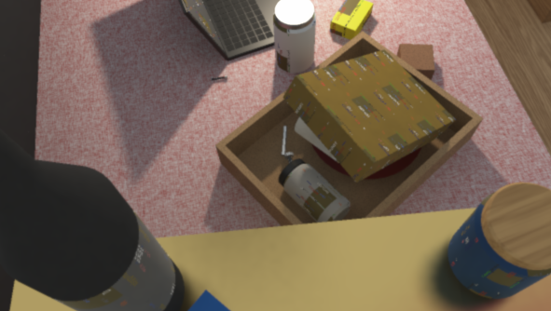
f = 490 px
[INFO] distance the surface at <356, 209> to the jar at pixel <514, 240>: 57.4 centimeters
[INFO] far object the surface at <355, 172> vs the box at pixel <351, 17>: the box at pixel <351, 17>
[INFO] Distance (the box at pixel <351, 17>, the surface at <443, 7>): 22.8 centimeters
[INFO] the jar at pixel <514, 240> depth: 35.7 centimeters
